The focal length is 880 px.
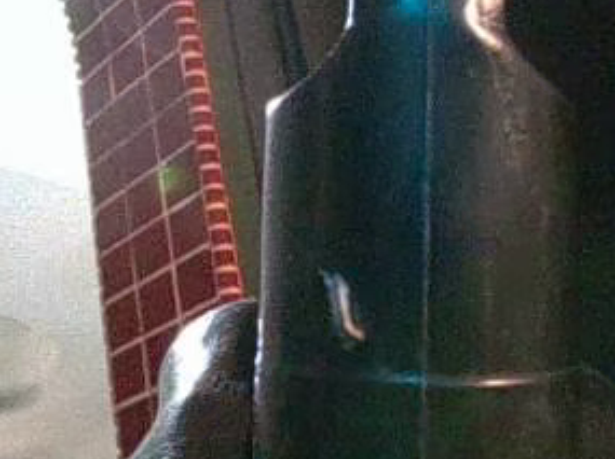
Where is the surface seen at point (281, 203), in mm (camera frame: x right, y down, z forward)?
(-2, -2, 63)

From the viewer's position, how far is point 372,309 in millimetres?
58

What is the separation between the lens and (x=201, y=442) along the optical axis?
66mm

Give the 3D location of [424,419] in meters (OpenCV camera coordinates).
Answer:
(0.008, 0.012, 0.056)

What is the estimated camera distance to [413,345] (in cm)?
5.7

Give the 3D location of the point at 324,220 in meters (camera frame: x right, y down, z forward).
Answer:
(0.001, -0.001, 0.060)

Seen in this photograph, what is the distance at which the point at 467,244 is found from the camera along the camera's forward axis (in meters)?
0.057

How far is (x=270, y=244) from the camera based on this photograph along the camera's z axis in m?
0.064

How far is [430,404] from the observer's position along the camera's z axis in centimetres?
5.6

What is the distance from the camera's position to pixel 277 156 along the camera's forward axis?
0.212 feet

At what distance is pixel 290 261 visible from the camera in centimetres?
6.2

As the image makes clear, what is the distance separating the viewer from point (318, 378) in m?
0.060
